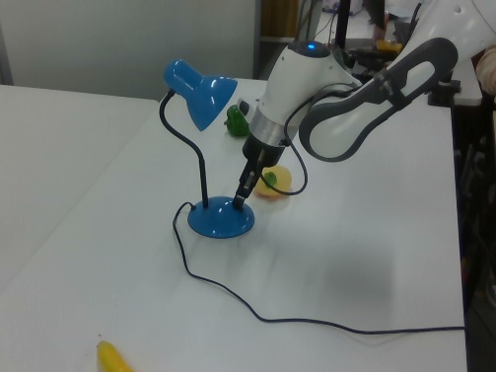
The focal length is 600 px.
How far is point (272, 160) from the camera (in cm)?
111.2
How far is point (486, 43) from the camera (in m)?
0.869
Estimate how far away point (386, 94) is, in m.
0.894
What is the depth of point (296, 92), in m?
1.002
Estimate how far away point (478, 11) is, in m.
0.836
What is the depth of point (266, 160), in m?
1.109
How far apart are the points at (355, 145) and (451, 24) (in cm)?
21.3
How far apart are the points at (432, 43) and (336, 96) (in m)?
0.162
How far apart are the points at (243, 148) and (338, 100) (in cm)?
23.4
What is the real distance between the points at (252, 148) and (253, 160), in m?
0.023
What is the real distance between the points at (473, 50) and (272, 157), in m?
0.368
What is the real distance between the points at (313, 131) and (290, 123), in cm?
10.6
